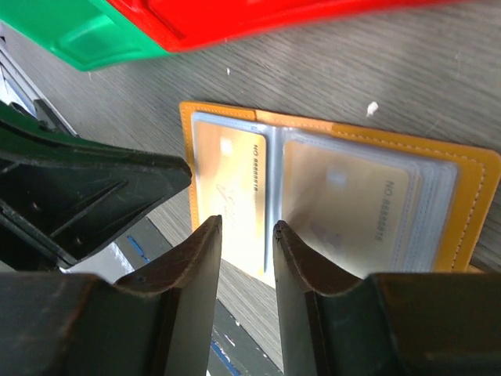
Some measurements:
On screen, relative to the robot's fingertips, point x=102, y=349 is lower.
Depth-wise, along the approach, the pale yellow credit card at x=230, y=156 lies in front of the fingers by 0.041 metres.
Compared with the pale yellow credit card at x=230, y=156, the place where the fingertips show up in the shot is lower.
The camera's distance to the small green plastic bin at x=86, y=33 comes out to 0.167 metres.
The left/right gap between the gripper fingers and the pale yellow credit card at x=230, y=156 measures 0.009 metres to the left.
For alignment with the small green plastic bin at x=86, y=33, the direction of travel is left.
